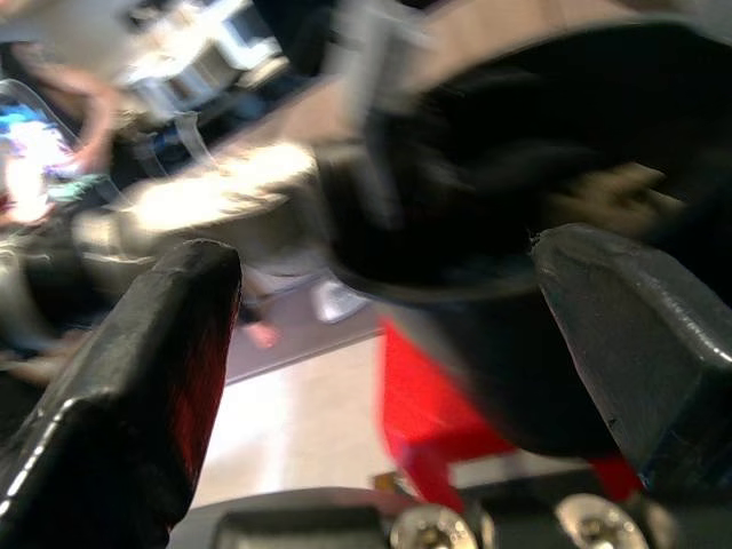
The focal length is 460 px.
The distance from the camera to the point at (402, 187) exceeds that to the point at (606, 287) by 15 cm.
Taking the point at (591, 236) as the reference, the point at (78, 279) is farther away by 14 cm.
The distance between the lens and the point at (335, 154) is 23 cm.
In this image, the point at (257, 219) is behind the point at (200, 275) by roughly 15 cm.
